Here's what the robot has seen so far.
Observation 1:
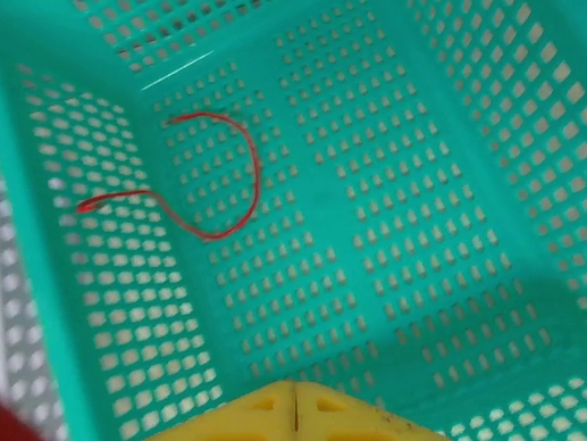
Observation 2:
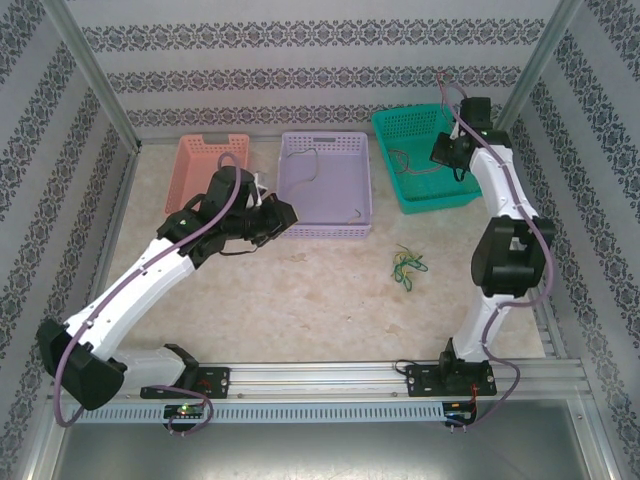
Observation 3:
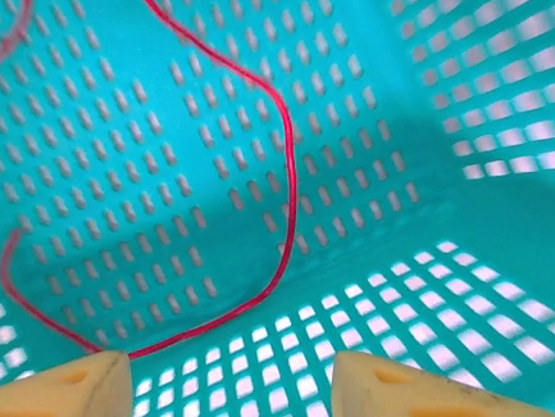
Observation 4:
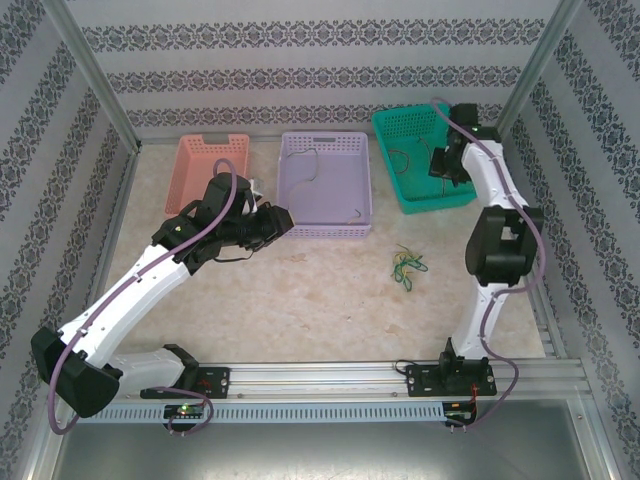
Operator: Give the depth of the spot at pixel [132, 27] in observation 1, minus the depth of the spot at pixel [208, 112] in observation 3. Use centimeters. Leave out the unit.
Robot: 7.1
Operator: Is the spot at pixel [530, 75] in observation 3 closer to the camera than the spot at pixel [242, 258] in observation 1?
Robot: yes
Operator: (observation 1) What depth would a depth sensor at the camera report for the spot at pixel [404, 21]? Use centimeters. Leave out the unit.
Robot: 29.8
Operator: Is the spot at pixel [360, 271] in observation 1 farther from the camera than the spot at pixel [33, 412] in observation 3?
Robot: yes
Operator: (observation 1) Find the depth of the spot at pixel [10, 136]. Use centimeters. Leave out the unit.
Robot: 21.9
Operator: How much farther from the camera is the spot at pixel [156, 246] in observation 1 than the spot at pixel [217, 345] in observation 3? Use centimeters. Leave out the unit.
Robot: 6.2
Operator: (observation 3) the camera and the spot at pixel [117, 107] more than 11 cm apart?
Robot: yes
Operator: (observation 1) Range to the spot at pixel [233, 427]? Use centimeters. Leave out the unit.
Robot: 7.1
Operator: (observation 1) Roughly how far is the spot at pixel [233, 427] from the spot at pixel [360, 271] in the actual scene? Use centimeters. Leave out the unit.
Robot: 20.7
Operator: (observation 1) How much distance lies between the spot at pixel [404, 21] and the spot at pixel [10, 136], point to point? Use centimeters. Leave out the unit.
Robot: 24.4
